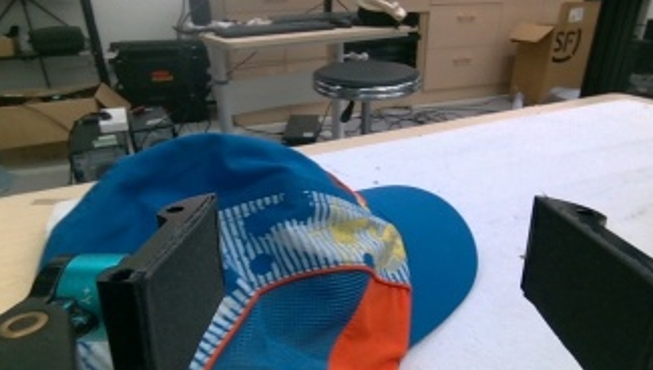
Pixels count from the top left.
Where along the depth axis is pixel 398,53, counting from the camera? 2.89 m
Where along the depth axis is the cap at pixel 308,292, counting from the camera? 0.20 m
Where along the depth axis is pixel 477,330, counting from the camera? 0.24 m
